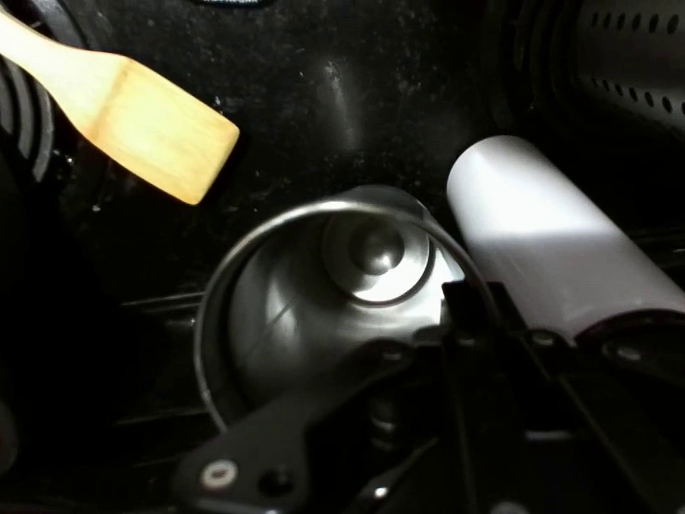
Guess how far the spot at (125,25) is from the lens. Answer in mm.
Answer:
311 millimeters.
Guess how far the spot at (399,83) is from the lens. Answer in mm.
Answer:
328 millimeters.
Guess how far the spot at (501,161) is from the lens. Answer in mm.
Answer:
301 millimeters.
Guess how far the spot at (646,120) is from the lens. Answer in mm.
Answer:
258 millimeters.
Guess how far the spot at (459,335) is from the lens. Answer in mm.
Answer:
128 millimeters.
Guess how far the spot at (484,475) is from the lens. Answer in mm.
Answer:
74 millimeters.
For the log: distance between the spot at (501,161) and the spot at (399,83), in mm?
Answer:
82 millimeters.
